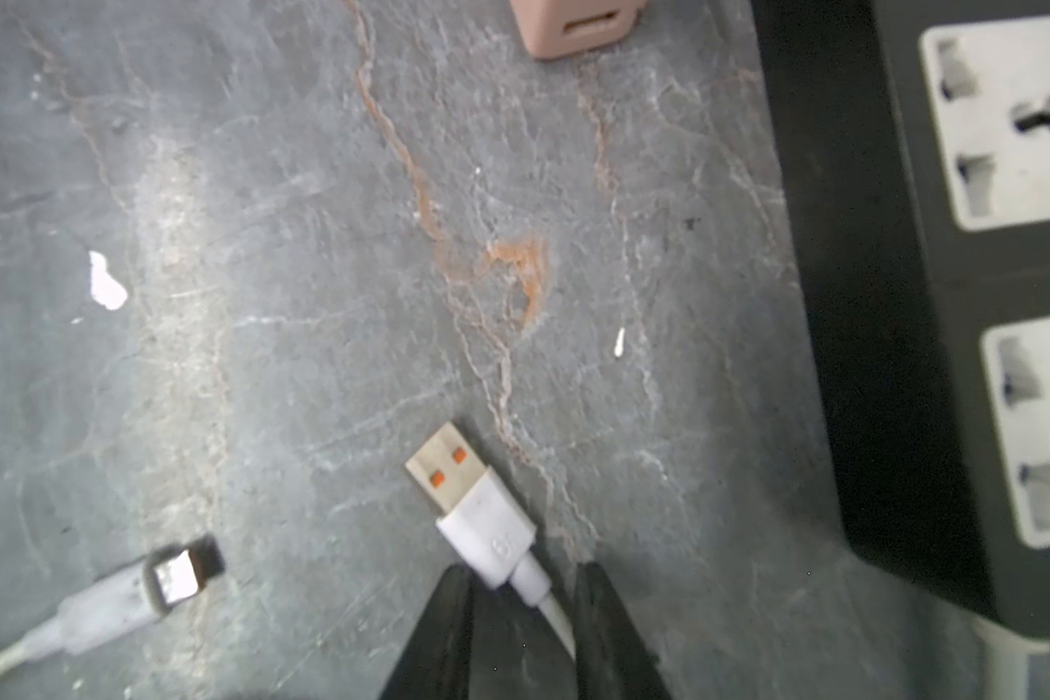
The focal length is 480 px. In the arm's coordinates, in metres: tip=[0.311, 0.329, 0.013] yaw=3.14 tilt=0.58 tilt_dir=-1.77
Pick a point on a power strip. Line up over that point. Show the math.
Power strip: at (1024, 452)
Spot straight below the gripper: (525, 582)
Error right in the picture ≈ 0.080 m
Error up in the picture ≈ 0.027 m
Picture right, in the arm's axes = (cos(yaw), sin(yaw)) = (cos(3.14), sin(3.14)) = (-1.000, 0.002)
Picture up, in the arm's axes = (-sin(yaw), cos(yaw)) = (-0.002, -1.000)
Move = error right × picture right + error up × picture up = 0.080 × (-1.000, 0.002) + 0.027 × (-0.002, -1.000) = (-0.080, -0.027) m
Goal = tip + move = (0.311, 0.329) + (-0.080, -0.027) = (0.231, 0.302) m
Length of the move = √((-0.080)² + (-0.027)²) = 0.084 m
Lined up before moving (within 0.02 m)? 0.084 ≥ 0.02, so no
